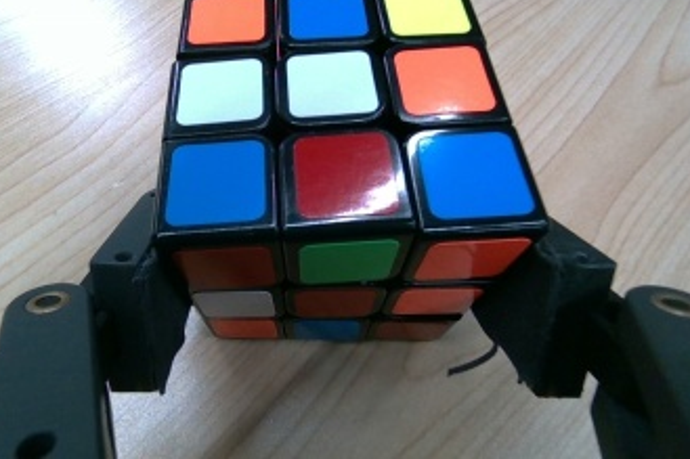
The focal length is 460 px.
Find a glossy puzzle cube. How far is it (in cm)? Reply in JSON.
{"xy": [351, 206], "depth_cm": 6.5}
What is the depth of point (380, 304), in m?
0.084
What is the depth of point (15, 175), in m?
0.142
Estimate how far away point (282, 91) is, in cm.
7.6
